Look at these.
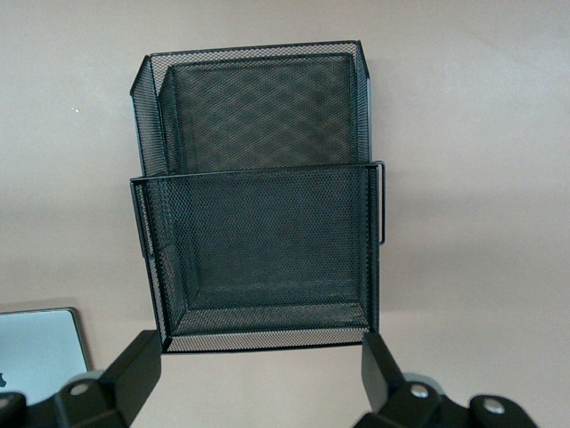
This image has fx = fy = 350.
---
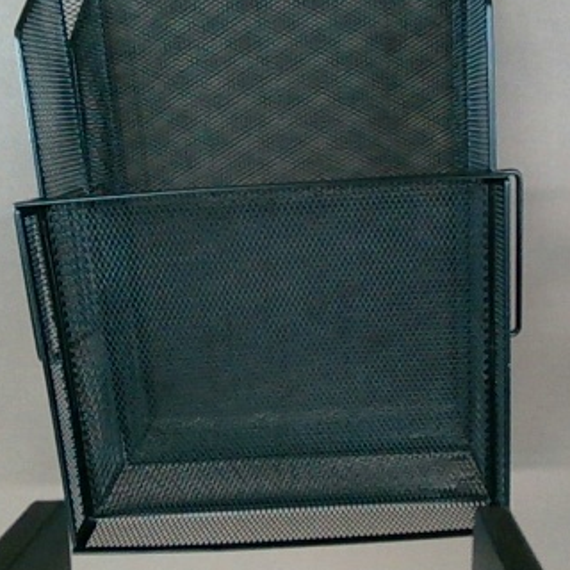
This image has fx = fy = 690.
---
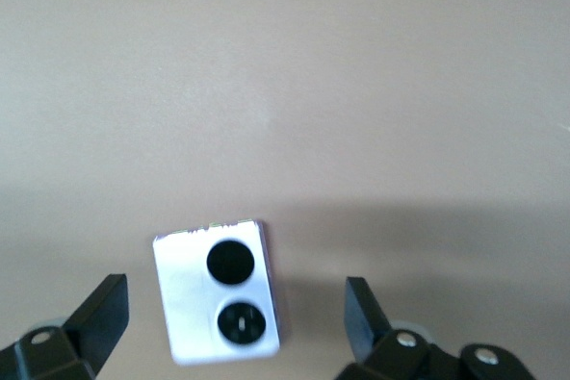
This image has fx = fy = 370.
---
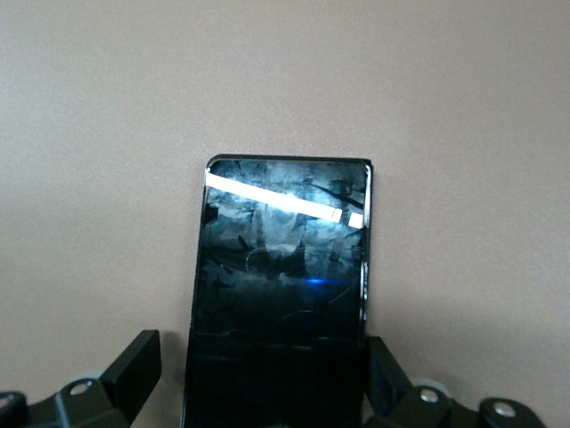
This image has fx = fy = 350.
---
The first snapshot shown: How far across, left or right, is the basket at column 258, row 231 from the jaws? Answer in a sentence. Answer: The lateral shift required before the jaws line up with the basket at column 258, row 231 is 2.8 cm left.
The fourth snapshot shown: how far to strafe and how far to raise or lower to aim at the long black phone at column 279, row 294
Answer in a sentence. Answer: The end effector points straight at the long black phone at column 279, row 294 after shifting 0.8 cm right and 3.0 cm up.
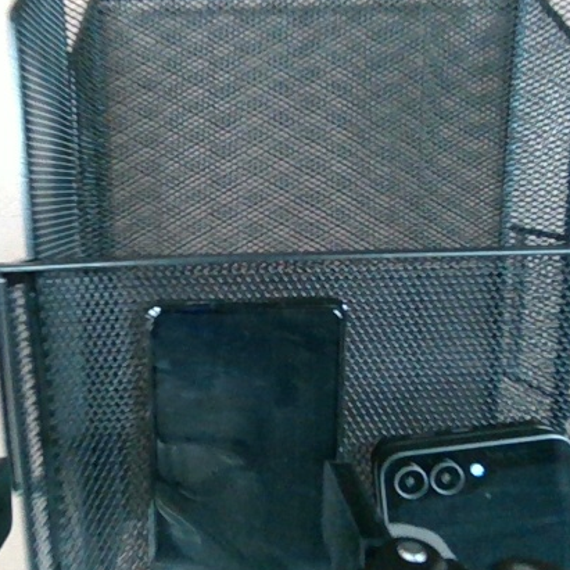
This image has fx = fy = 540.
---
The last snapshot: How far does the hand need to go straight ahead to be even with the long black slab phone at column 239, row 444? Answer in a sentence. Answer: Along the tool axis, the long black slab phone at column 239, row 444 sits beyond the tool tip by 3.6 cm.
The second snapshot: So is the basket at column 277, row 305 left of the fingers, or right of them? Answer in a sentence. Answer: With the gripper as reference, the basket at column 277, row 305 sits to the left.
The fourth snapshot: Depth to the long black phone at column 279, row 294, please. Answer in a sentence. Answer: The long black phone at column 279, row 294 lies at roughly 14.0 cm from the camera.
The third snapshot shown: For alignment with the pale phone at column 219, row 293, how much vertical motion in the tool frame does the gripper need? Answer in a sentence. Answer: The TCP, moving up or down in the tool frame to center on the pale phone at column 219, row 293, needs to go 3.9 cm down.
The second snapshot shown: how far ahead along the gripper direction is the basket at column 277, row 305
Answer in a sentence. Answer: Ignoring sideways offset, the basket at column 277, row 305 is ahead of the fingertips along the gripper's axis by 34.3 cm.
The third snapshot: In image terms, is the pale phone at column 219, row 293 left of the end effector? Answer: yes
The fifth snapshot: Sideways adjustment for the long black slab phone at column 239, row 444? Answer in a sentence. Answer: The lateral move that lines the hand up with the long black slab phone at column 239, row 444 is 2.3 cm right.
